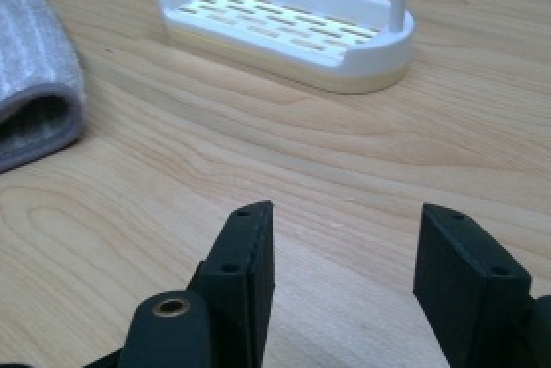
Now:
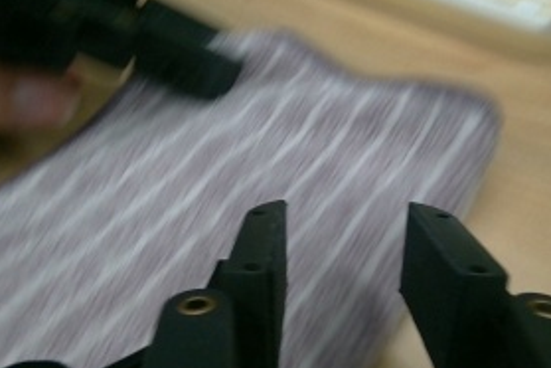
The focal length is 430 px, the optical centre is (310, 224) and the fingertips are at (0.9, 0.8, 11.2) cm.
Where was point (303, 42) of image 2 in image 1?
[148, 87]
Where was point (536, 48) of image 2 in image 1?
[336, 82]
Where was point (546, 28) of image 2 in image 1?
[338, 66]
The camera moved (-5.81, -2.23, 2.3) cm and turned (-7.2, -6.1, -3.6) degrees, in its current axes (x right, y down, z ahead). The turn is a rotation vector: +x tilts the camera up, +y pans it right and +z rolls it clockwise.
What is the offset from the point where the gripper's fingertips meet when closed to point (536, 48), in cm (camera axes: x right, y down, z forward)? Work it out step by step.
Match in image 1: (336, 82)
Lens distortion: small
Corrected for the turn = (336, 82) rotated by (7.2, 6.1, 3.6) degrees = (396, 20)
Shift in x = 396 - 536 = -140 px
Pixels from centre = 396 - 310 = 86 px
Depth = (focal length · move right - pixels from centre · move ahead) / shift = (430 · (-5.81) - 86 · 2.3) / (-140) = (-2498.3 - 197.8) / (-140) = -2696.1 / (-140) = 19.3 cm
Right of the camera = (x - centre x) · depth / focal length = (536 - 310) · 19.3 / 430 = 10.1 cm
Down from the camera = (y - centre y) · depth / focal length = (48 - 224) · 19.3 / 430 = -7.9 cm
From the fingertips = (right, down, depth) - fingertips = (10.1, -7.9, 19.3) - (0.9, 0.8, 11.2) = (9.2, -8.7, 8.1) cm
Between the fingers? no
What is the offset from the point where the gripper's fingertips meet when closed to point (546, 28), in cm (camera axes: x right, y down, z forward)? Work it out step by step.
Match in image 1: (338, 66)
Lens distortion: small
Corrected for the turn = (338, 66) rotated by (7.2, 6.1, 3.6) degrees = (400, 2)
Shift in x = 400 - 546 = -146 px
Pixels from centre = 400 - 310 = 90 px
Depth = (focal length · move right - pixels from centre · move ahead) / shift = (430 · (-5.81) - 90 · 2.3) / (-146) = (-2498.3 - 207) / (-146) = -2705.3 / (-146) = 18.5 cm
Right of the camera ≈ 10.2 cm
Down from the camera ≈ -8.6 cm
From the fingertips = (right, down, depth) - fingertips = (10.2, -8.6, 18.5) - (0.9, 0.8, 11.2) = (9.3, -9.4, 7.3) cm
Between the fingers? no
